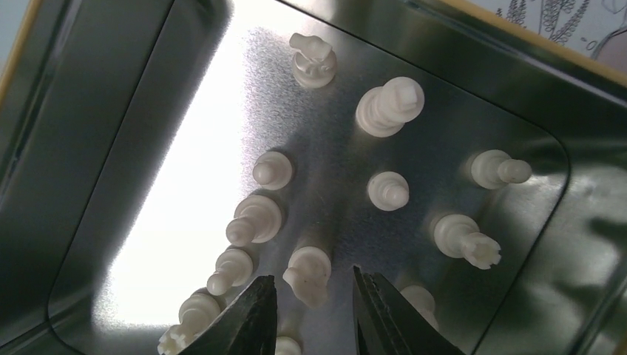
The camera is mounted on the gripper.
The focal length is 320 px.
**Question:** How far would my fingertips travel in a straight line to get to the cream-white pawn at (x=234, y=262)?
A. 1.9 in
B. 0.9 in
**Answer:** A

